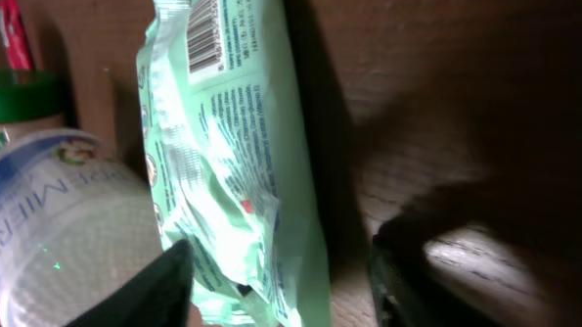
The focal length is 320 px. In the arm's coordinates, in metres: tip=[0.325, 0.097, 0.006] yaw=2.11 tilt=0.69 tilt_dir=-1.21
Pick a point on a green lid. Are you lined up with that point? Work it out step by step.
Green lid: pixel (12, 96)
Where the gripper would land if lowered vertically: (275, 266)
Error right in the image ≈ -0.220 m
Error up in the image ≈ 0.031 m
Image right, in the arm's axes = (cos(yaw), sin(yaw)) = (cos(2.11), sin(2.11)) = (-0.513, 0.858)
Image up, in the arm's axes = (-sin(yaw), cos(yaw)) = (-0.858, -0.513)
Move = error right * image right + error up * image up = -0.220 * (-0.513, 0.858) + 0.031 * (-0.858, -0.513) = (0.086, -0.205) m
Goal = tip + move = (0.325, 0.097) + (0.086, -0.205) = (0.411, -0.108) m
Distance to move = sqrt(0.086^2 + (-0.205)^2) = 0.222 m
Lined up (within 0.02 m)? 0.222 >= 0.02, so no
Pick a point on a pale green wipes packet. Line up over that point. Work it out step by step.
Pale green wipes packet: pixel (225, 142)
Where the gripper would land if lowered vertically: (275, 266)
Error right in the image ≈ -0.014 m
Error up in the image ≈ 0.037 m
Image right, in the arm's axes = (cos(yaw), sin(yaw)) = (cos(2.11), sin(2.11)) = (-0.513, 0.858)
Image up, in the arm's axes = (-sin(yaw), cos(yaw)) = (-0.858, -0.513)
Move = error right * image right + error up * image up = -0.014 * (-0.513, 0.858) + 0.037 * (-0.858, -0.513) = (-0.025, -0.031) m
Goal = tip + move = (0.325, 0.097) + (-0.025, -0.031) = (0.300, 0.066) m
Distance to move = sqrt((-0.025)^2 + (-0.031)^2) = 0.040 m
Lined up before moving (within 0.02 m)? 0.040 >= 0.02, so no
